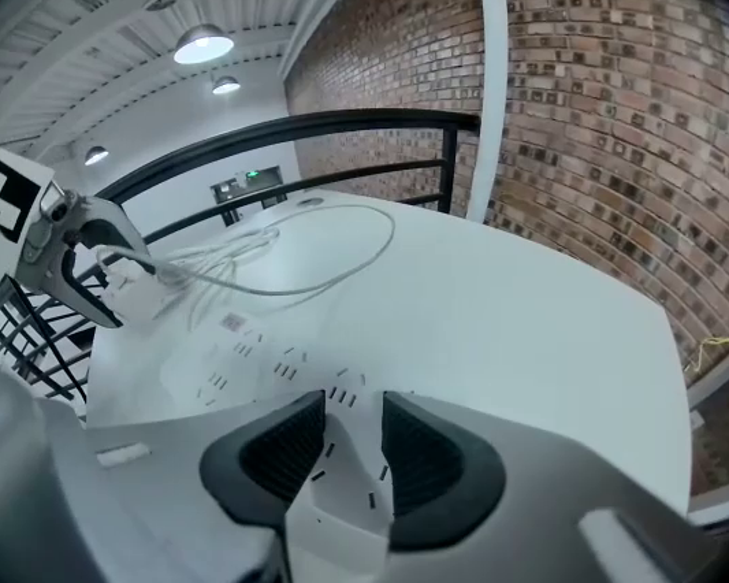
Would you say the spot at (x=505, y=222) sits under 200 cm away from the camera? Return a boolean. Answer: True
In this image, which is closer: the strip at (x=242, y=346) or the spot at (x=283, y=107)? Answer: The strip at (x=242, y=346)
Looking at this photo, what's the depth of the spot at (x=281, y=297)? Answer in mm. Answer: About 210 mm
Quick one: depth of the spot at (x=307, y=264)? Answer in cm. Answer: About 25.3 cm
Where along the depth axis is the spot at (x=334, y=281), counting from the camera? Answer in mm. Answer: About 223 mm
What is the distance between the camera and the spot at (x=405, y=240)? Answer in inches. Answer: About 10.9 in
